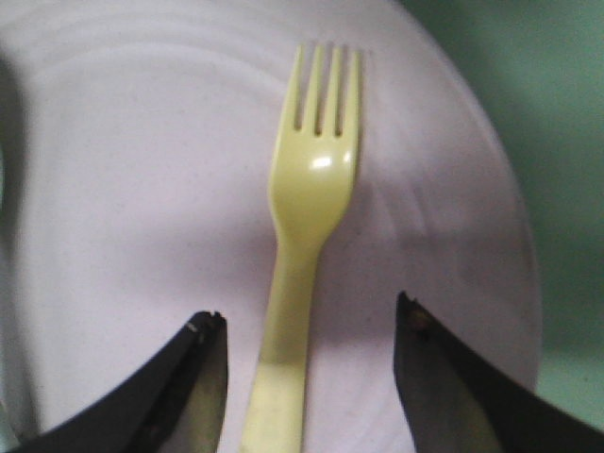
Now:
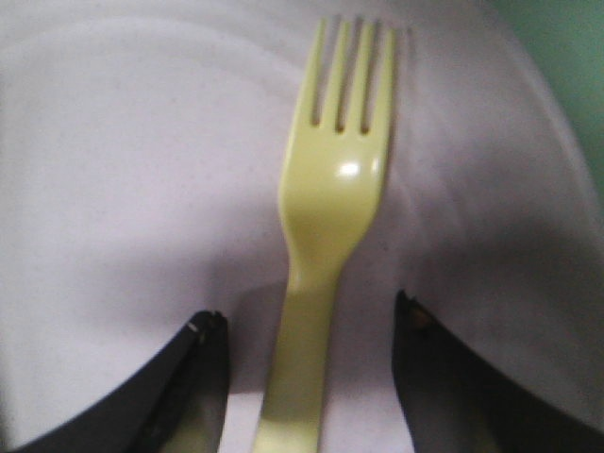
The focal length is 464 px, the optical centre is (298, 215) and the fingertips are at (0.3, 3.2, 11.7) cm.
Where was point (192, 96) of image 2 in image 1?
[197, 107]
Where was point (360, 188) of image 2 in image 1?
[335, 182]
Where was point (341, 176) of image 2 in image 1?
[320, 173]
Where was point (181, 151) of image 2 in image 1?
[188, 153]
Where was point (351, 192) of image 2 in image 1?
[328, 186]
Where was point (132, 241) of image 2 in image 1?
[148, 228]
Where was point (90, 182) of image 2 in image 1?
[112, 181]
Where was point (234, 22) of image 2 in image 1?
[231, 46]
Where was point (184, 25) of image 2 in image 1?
[190, 49]
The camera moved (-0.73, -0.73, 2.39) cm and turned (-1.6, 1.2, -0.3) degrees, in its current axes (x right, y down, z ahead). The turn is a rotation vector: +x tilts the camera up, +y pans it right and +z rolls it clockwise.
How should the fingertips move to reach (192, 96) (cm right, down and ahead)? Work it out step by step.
In image 1: (197, 107)
Lens distortion: small
Corrected for the turn = (197, 107) rotated by (1.6, -1.2, 0.3) degrees = (187, 92)
Shift in x = 187 - 192 = -5 px, too small to triangulate
Depth by eye ≈ 12.2 cm
Right of the camera = (x - centre x) · depth / focal length = (192 - 298) · 12.2 / 464 = -2.8 cm
Down from the camera = (y - centre y) · depth / focal length = (96 - 215) · 12.2 / 464 = -3.1 cm
From the fingertips = (right, down, depth) - fingertips = (-2.8, -3.1, 12.2) - (0.3, 3.2, 11.7) = (-3.1, -6.3, 0.5) cm
Between the fingers? no
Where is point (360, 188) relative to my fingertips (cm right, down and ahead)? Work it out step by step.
In image 1: (335, 182)
Lens distortion: small
Corrected for the turn = (335, 182) rotated by (1.6, -1.2, 0.3) degrees = (326, 169)
Shift in x = 326 - 360 = -34 px
Pixels from centre = 326 - 298 = 28 px
Depth = (focal length · move right - pixels from centre · move ahead) / shift = (464 · (-0.73) - 28 · 2.39) / (-34) = (-338.72 - 66.92) / (-34) = -405.64 / (-34) = 11.9 cm
Right of the camera = (x - centre x) · depth / focal length = (360 - 298) · 11.9 / 464 = 1.6 cm
Down from the camera = (y - centre y) · depth / focal length = (188 - 215) · 11.9 / 464 = -0.7 cm
From the fingertips = (right, down, depth) - fingertips = (1.6, -0.7, 11.9) - (0.3, 3.2, 11.7) = (1.3, -3.9, 0.2) cm
Between the fingers? no
